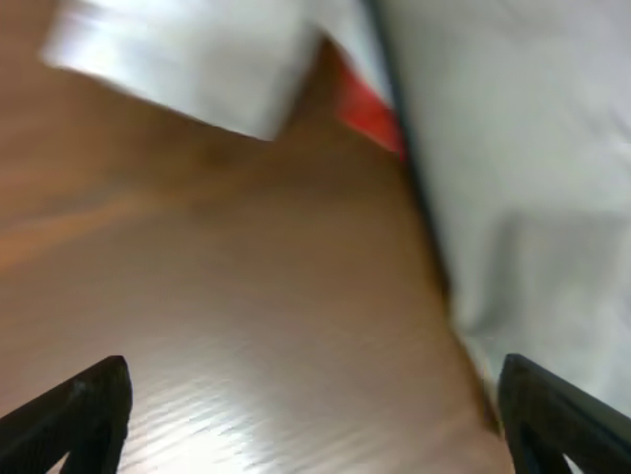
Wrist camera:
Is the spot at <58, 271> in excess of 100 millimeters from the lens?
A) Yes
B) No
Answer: A
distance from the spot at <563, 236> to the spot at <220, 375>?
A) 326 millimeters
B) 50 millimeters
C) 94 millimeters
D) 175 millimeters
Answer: D
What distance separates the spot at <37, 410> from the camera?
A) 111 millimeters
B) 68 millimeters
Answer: B
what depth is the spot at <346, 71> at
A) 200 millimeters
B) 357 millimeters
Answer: A
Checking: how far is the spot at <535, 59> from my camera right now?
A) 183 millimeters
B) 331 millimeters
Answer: A
